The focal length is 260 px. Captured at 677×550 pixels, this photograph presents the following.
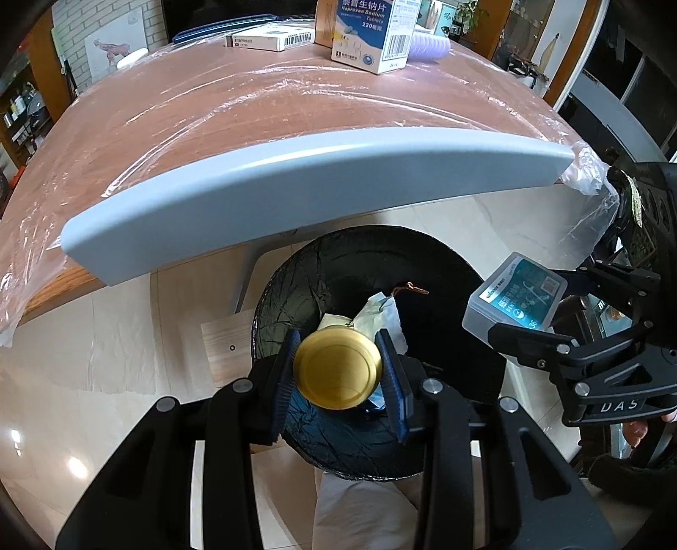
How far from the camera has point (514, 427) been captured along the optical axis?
5.1 centimetres

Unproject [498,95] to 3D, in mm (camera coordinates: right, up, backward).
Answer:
(165, 183, -176)

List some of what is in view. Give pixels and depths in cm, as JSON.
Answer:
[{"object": "black-lined trash bin", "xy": [422, 271], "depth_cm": 27.1}, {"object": "round yellow cap-like container", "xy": [338, 370], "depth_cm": 9.4}, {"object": "wooden table", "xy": [254, 109], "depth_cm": 11.3}]

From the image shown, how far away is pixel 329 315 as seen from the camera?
343 millimetres

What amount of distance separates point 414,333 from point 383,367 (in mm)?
235

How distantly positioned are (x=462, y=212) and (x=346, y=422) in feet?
3.846

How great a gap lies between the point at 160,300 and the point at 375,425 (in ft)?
2.951

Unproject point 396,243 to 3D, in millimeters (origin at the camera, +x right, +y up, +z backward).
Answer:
(62, 33, -256)

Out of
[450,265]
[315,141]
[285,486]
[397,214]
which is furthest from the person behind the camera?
[397,214]

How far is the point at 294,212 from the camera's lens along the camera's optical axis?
3.64 inches

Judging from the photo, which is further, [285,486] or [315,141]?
[285,486]

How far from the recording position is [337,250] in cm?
25.3

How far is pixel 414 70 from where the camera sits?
165 millimetres

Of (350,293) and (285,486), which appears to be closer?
(350,293)

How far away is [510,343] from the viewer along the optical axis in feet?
0.365

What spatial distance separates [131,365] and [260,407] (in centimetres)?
100.1

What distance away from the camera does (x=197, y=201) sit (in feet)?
0.228

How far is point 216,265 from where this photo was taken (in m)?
0.904
